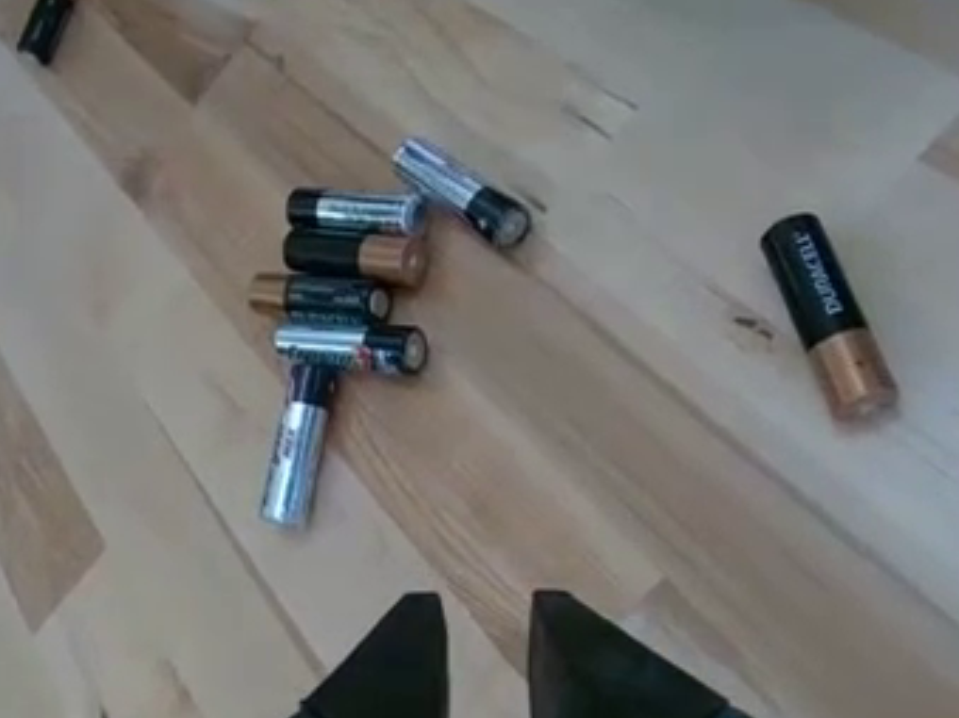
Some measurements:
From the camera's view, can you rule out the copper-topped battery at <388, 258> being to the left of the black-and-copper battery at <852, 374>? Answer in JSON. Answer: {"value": "no"}
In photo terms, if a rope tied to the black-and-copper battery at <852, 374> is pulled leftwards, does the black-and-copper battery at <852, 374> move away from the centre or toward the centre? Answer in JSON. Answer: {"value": "toward the centre"}
